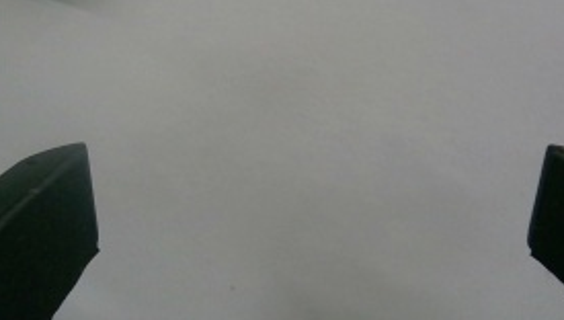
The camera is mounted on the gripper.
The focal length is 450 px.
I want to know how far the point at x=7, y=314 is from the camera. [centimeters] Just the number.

6.3

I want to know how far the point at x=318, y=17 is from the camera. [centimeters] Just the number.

21.6

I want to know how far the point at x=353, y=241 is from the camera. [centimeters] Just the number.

16.3

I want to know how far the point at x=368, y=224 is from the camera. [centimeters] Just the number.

16.7

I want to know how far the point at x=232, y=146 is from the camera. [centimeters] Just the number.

17.9

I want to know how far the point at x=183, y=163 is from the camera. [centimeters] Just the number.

17.4

